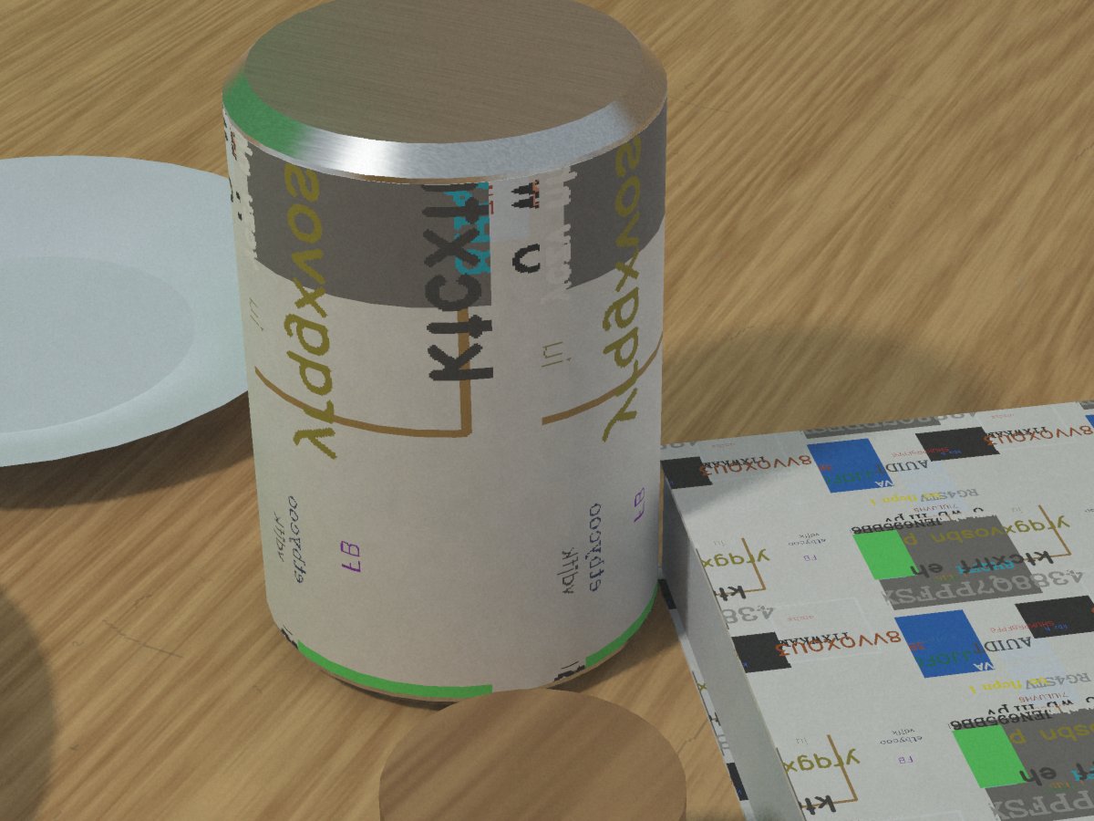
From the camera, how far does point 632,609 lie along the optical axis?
0.422 meters

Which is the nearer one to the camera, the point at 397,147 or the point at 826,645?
the point at 397,147

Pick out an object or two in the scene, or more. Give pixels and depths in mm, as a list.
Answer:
- can (452, 336): 371 mm

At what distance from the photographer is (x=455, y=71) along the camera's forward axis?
382 millimetres

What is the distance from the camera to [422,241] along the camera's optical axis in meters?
0.363

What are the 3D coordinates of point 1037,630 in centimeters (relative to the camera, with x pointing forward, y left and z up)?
(38.7, -8.1, -3.7)

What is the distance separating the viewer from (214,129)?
624 mm

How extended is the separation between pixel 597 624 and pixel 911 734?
7.0 centimetres

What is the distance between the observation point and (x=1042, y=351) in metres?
0.520

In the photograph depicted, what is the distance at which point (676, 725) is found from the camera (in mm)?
411

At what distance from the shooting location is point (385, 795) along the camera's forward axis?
13.05 inches

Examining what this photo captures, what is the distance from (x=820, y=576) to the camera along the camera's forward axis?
400 mm

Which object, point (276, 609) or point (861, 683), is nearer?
point (861, 683)

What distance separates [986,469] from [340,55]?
141mm

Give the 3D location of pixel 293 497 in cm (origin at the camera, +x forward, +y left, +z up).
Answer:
(40.2, 4.4, -1.5)

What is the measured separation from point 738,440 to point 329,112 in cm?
11.2

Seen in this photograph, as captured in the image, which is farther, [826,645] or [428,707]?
[428,707]

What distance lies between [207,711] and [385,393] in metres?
0.075
